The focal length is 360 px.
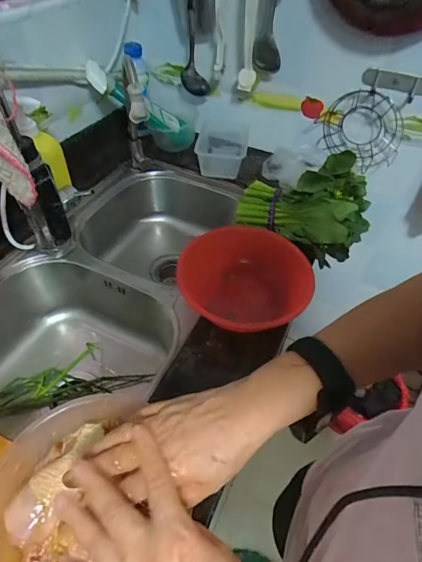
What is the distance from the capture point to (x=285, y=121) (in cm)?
95.2

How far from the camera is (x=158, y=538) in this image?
24.4 cm

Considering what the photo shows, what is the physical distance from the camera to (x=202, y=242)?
26.08 inches

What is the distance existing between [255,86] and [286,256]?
20.67 inches

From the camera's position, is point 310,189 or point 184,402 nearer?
point 184,402

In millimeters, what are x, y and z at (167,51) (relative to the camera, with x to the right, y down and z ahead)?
(-114, -606, 919)

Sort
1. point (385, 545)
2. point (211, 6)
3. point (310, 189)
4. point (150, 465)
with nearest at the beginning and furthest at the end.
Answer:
1. point (385, 545)
2. point (150, 465)
3. point (310, 189)
4. point (211, 6)

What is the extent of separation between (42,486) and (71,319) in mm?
452

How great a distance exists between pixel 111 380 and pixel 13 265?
290 mm

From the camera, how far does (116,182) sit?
920 millimetres

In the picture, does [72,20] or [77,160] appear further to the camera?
[77,160]

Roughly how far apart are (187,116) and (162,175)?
23.3 centimetres

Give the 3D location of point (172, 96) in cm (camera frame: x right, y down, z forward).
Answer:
(-10.6, -50.7, 96.1)

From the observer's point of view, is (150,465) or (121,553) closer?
(121,553)

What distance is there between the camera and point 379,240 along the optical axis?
3.462 feet

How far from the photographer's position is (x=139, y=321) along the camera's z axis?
2.411 feet

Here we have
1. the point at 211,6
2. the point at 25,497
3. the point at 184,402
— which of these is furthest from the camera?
the point at 211,6

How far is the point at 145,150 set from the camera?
922mm

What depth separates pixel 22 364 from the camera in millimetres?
748

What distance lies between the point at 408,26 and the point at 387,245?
1.864 ft

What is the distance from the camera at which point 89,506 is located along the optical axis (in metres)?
0.267

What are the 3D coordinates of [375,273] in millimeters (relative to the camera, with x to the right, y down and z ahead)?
(525, -24, 1145)

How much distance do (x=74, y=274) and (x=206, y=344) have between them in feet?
1.078
